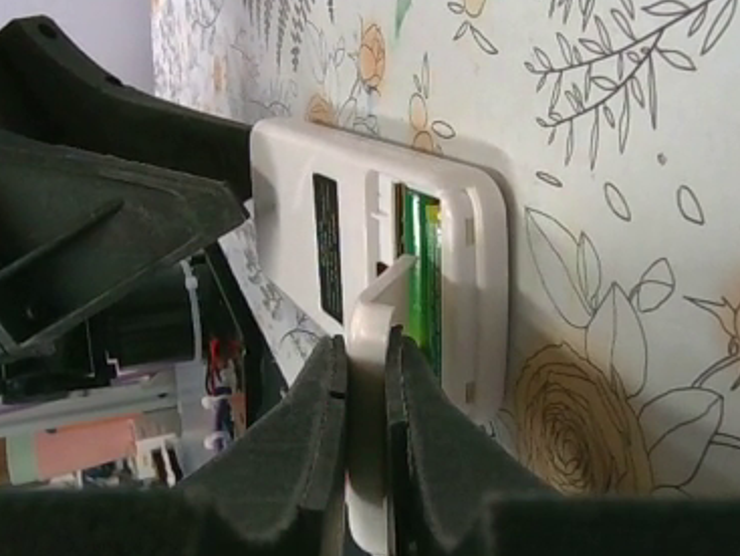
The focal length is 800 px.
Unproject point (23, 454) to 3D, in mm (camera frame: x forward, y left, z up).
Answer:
(968, 421, -214)

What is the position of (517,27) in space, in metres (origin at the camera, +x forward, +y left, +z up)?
(0.141, -0.027, 0.045)

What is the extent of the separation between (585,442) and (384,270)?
5.8 centimetres

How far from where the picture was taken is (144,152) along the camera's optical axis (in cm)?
28.4

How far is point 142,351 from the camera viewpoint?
46.0cm

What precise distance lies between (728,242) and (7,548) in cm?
9.3

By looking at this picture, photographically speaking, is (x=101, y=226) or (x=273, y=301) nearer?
(x=101, y=226)

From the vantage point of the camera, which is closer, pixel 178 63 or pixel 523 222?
pixel 523 222

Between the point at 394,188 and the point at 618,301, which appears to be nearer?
the point at 618,301

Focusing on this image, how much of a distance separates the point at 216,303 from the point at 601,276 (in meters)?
0.35

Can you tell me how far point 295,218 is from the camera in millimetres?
221

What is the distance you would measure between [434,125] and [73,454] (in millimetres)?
927

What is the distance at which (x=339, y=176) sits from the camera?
185 millimetres

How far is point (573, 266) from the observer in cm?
13.4

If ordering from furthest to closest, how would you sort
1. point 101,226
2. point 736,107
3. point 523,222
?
point 101,226 > point 523,222 > point 736,107

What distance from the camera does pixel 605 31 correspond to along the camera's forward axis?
118mm

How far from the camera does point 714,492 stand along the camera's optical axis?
109 mm

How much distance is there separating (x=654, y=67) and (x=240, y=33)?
0.27 meters

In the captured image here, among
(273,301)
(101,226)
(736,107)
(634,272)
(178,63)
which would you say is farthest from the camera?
(178,63)

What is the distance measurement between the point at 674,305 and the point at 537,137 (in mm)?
42

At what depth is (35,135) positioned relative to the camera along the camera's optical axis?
11.08 inches

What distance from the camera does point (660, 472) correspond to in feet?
0.39

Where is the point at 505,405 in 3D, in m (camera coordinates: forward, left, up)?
(0.163, -0.028, -0.026)
